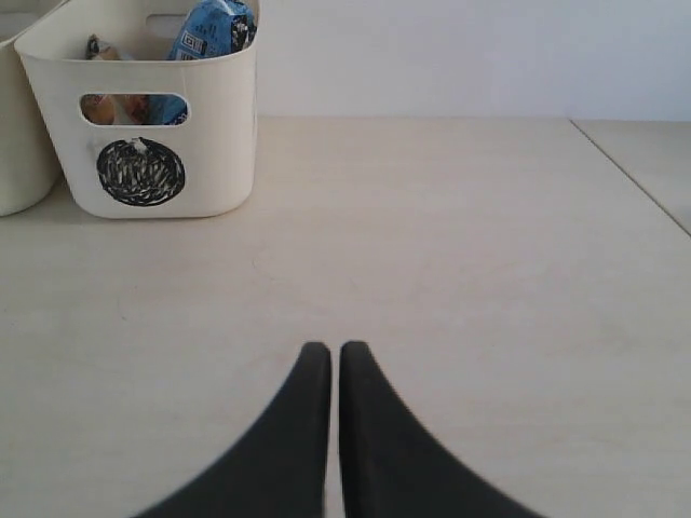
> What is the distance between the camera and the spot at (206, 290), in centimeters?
about 40.2 cm
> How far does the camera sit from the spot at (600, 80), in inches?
about 26.0 in
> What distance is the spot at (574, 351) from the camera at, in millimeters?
about 366 mm
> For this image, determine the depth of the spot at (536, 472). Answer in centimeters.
about 29.3 cm
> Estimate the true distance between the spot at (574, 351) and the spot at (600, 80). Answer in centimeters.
about 43.1 cm
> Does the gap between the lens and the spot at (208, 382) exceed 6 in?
yes
